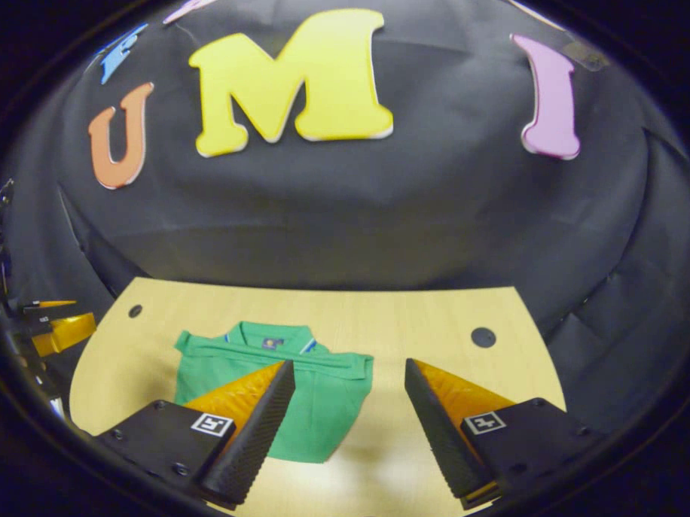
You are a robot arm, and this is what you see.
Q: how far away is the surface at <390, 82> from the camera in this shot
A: 10.5in.
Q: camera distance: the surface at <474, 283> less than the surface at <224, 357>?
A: No.
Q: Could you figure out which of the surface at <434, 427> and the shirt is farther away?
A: The shirt.
